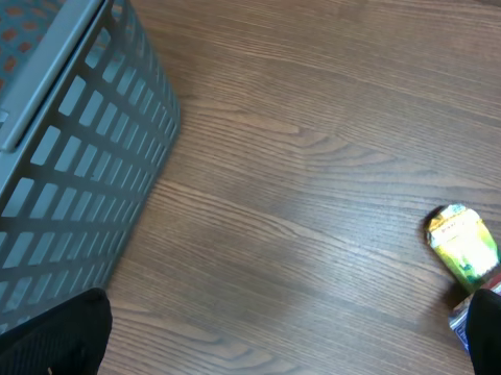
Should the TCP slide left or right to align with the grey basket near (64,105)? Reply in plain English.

Left, that's it.

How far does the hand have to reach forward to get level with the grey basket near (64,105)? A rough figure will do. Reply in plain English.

Roughly 15 centimetres.

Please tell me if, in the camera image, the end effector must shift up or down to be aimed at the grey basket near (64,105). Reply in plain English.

That's a move up.

